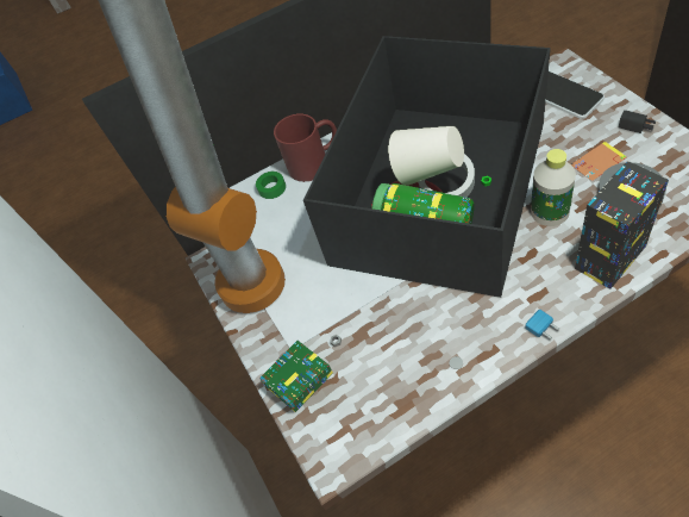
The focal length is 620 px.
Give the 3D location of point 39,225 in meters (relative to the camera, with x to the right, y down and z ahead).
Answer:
(-1.164, -0.123, 2.475)

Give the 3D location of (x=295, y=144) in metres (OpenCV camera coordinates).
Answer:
(-0.086, -0.202, 1.121)

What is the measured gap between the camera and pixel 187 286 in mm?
2157

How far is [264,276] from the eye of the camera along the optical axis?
1035 mm

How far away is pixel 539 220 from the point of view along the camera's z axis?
1031 mm

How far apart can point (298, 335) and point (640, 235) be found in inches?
21.63

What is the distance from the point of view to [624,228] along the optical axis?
821 millimetres

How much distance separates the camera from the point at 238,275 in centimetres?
99.3

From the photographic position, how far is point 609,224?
2.748 ft

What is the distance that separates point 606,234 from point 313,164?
54.8 cm

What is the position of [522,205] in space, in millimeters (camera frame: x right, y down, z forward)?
(307, -91, 1049)

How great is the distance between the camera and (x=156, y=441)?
921 millimetres

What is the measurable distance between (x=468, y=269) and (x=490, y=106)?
400 mm

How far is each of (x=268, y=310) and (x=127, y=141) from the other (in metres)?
0.480

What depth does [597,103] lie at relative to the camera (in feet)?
3.826

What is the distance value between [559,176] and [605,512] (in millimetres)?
971

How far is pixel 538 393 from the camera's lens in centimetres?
168.4
